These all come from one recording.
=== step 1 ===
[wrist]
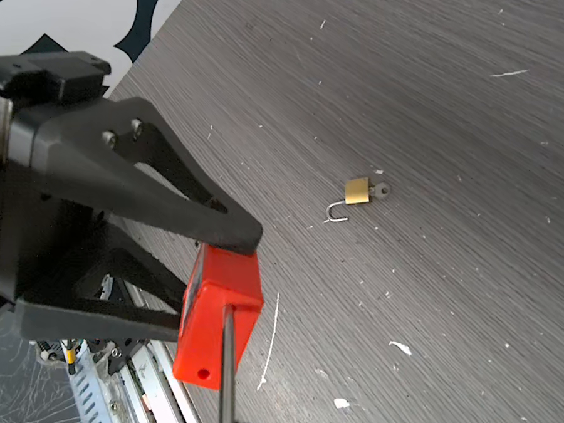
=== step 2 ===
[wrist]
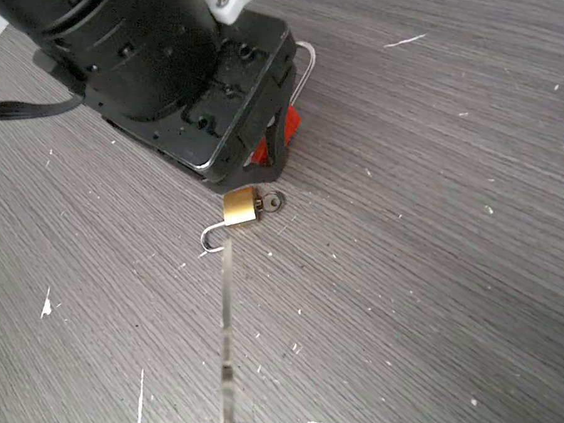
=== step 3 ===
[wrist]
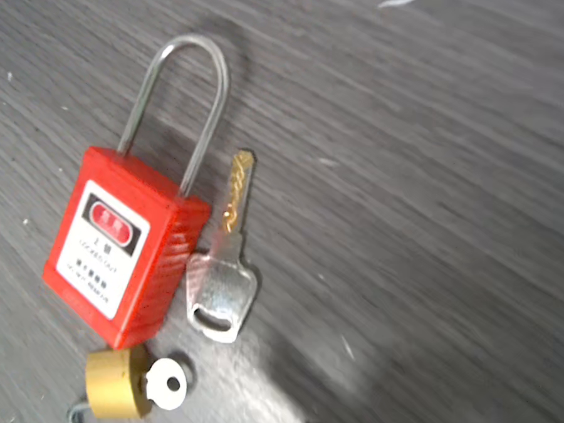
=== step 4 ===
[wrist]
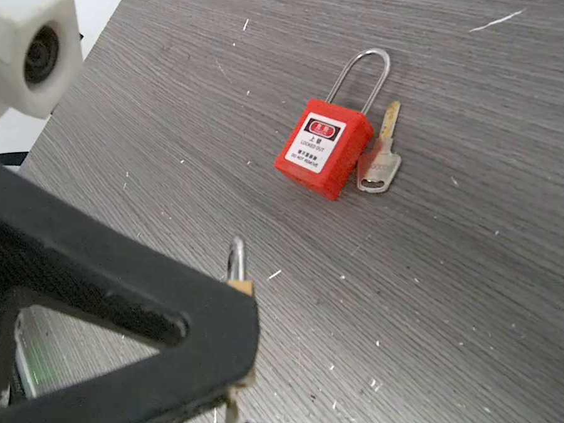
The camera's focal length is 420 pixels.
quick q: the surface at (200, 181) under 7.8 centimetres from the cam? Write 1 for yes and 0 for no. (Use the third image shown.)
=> 0
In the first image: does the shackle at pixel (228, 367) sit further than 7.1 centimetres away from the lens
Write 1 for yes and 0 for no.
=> 1
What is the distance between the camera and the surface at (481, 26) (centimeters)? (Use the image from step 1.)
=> around 38 centimetres
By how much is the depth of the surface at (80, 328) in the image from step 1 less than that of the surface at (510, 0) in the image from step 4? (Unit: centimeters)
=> 9 centimetres
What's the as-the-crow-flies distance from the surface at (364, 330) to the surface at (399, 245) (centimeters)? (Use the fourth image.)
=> around 4 centimetres
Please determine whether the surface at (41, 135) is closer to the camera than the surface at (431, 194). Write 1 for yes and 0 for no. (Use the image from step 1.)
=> 1
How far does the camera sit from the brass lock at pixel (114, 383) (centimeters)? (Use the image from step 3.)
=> around 13 centimetres
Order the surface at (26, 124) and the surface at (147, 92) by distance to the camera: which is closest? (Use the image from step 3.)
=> the surface at (147, 92)
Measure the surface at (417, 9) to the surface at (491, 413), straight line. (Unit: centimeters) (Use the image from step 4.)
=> around 21 centimetres
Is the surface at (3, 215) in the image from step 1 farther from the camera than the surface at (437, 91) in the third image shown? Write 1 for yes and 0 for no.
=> 1
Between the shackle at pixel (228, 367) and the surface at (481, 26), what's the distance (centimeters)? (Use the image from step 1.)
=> around 37 centimetres
